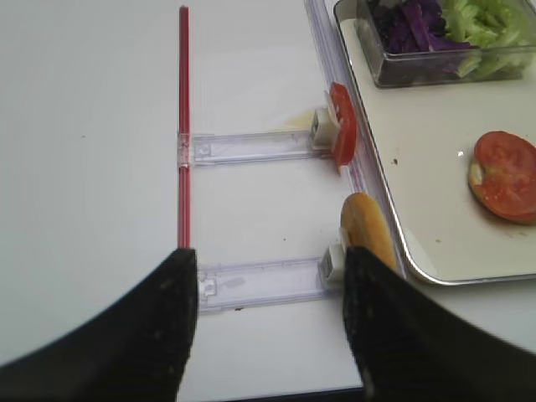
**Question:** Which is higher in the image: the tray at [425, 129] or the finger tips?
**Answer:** The tray at [425, 129]

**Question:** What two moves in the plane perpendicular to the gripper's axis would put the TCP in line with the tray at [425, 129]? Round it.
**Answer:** Right by 17 centimetres, down by 4 centimetres

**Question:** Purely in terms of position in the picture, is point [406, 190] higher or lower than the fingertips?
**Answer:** Higher

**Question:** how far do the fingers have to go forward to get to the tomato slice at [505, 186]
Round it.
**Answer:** Approximately 24 centimetres

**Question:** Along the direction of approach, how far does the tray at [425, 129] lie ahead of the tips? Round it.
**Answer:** Approximately 32 centimetres

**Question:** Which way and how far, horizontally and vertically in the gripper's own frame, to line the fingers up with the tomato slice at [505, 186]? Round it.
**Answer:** Right by 22 centimetres, down by 7 centimetres

